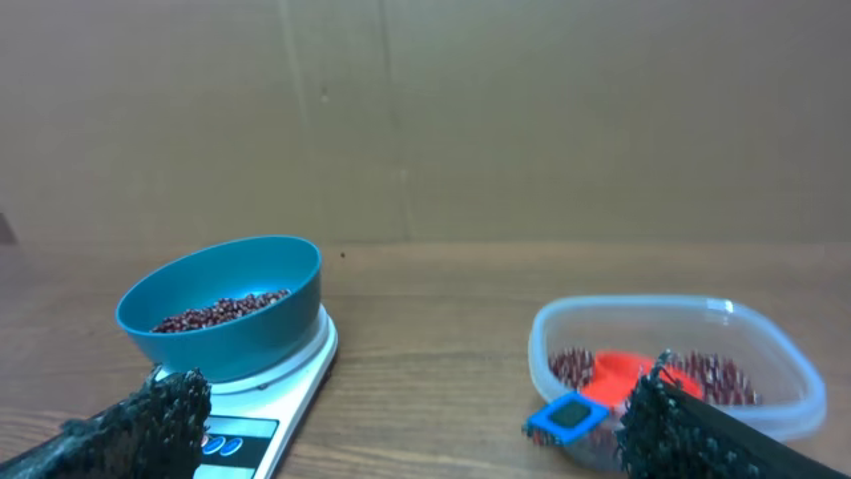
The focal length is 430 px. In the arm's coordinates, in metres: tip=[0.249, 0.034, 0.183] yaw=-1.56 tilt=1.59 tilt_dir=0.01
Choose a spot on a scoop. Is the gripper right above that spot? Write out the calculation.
Scoop: pixel (618, 373)
Where the gripper would land: below the picture
Error right in the picture ≈ 0.116 m
Error up in the picture ≈ 0.152 m
Picture right, in the arm's axes = (cos(yaw), sin(yaw)) = (cos(-1.56), sin(-1.56)) = (0.011, -1.000)
Picture up, in the arm's axes = (-sin(yaw), cos(yaw)) = (1.000, 0.011)
Move = error right × picture right + error up × picture up = 0.116 × (0.011, -1.000) + 0.152 × (1.000, 0.011) = (0.153, -0.114) m
New position = tip + move = (0.249, 0.034) + (0.153, -0.114) = (0.402, -0.080) m
Distance to move = √(0.153² + (-0.114)²) = 0.191 m
Lined up (within 0.02 m)? 0.191 ≥ 0.02, so no
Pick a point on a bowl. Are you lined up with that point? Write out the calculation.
Bowl: pixel (228, 338)
Where the gripper would land: below the picture
Error right in the picture ≈ -0.152 m
Error up in the picture ≈ 0.180 m
Picture right, in the arm's axes = (cos(yaw), sin(yaw)) = (cos(-1.56), sin(-1.56)) = (0.011, -1.000)
Picture up, in the arm's axes = (-sin(yaw), cos(yaw)) = (1.000, 0.011)
Move = error right × picture right + error up × picture up = -0.152 × (0.011, -1.000) + 0.180 × (1.000, 0.011) = (0.178, 0.154) m
New position = tip + move = (0.249, 0.034) + (0.178, 0.154) = (0.427, 0.188) m
Distance to move = √(0.178² + 0.154²) = 0.235 m
Lined up (within 0.02 m)? 0.235 ≥ 0.02, so no
